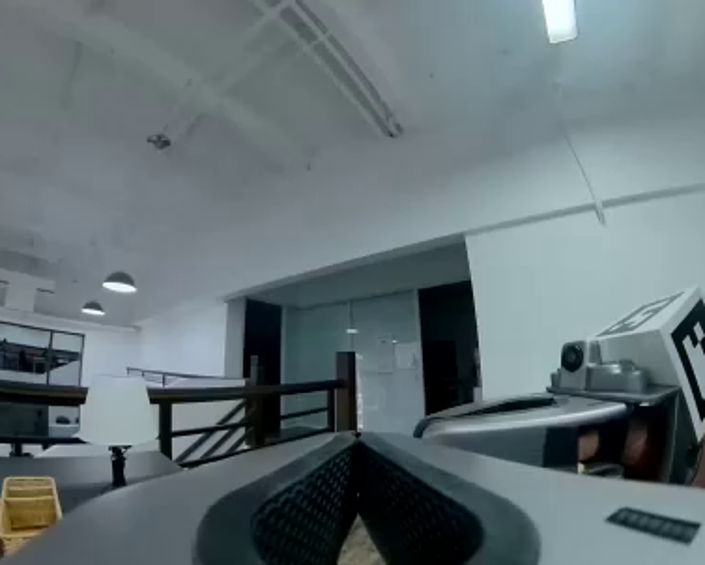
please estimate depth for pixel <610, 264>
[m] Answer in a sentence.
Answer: I'd estimate 1.53 meters.
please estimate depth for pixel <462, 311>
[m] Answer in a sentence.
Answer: I'd estimate 4.03 meters.
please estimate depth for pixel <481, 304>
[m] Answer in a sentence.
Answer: I'd estimate 2.02 meters.
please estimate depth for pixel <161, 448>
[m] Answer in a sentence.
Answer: I'd estimate 1.14 meters.
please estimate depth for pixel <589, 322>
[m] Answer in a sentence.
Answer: I'd estimate 1.53 meters.
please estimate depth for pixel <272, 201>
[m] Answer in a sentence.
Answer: I'd estimate 3.60 meters.
